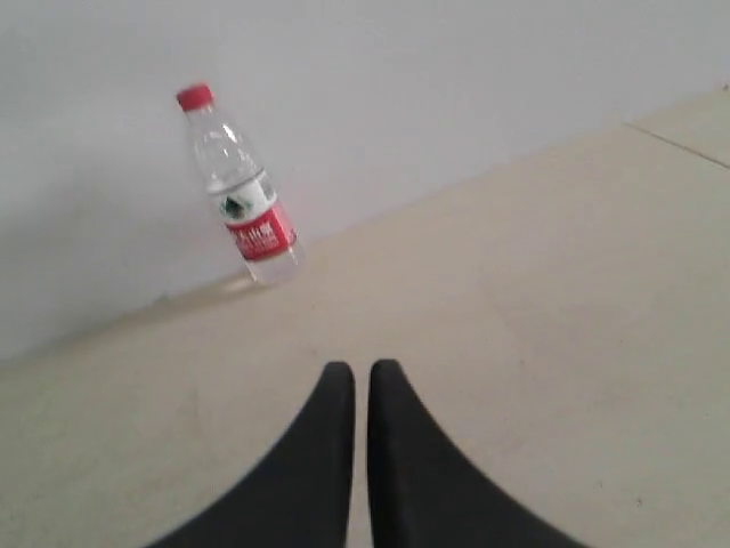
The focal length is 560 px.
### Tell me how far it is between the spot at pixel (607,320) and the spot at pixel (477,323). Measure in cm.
9.6 cm.

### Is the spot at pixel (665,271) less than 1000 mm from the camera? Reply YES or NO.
YES.

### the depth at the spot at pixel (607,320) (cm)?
40.6 cm.

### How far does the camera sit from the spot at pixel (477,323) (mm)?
452 mm.

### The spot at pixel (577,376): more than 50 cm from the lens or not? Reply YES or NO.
NO.

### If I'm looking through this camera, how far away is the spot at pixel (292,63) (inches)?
23.2 in.

